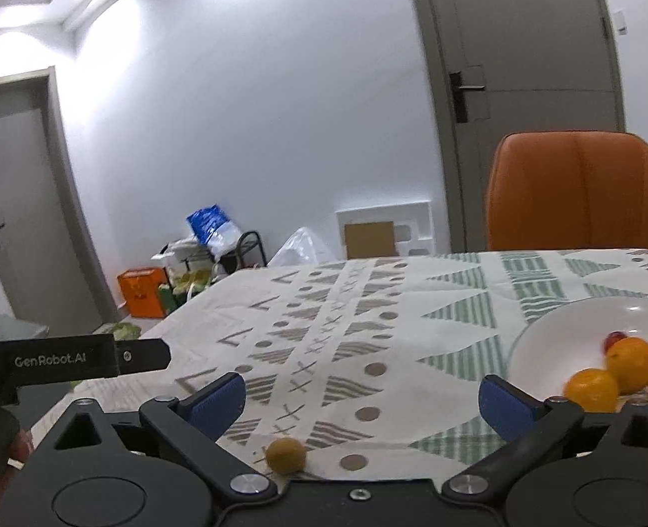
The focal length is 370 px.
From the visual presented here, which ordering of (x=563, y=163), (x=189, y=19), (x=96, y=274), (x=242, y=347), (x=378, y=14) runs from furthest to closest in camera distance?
(x=96, y=274)
(x=189, y=19)
(x=378, y=14)
(x=563, y=163)
(x=242, y=347)

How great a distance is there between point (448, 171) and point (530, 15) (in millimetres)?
854

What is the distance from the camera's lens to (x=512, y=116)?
138.2 cm

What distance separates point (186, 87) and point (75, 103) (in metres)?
1.160

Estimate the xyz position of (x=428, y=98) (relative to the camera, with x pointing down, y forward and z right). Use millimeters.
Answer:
(-737, 1493, 443)

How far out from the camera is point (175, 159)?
2.071m

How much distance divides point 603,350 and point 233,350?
1.167ft

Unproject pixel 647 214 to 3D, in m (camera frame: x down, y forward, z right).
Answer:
(-0.114, 0.548, 0.656)

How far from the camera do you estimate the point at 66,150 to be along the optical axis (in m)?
2.146

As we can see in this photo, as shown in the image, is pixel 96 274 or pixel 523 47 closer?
pixel 523 47

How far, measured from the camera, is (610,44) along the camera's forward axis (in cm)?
105.5

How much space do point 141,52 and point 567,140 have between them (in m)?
2.336

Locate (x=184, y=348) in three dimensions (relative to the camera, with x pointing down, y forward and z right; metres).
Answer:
(0.098, 0.417, -0.169)

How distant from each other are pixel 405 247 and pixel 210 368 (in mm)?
1483

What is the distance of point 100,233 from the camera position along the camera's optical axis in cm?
245.3

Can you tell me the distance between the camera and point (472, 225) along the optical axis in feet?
5.338

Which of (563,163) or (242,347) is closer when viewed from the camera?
(242,347)

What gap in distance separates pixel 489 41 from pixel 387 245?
107.3cm

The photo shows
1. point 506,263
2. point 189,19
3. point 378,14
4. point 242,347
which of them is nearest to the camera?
point 242,347

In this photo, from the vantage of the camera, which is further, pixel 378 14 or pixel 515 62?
pixel 378 14

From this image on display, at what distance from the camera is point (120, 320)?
2.569 meters

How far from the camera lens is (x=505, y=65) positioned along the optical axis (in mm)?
1309

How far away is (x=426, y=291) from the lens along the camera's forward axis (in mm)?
420
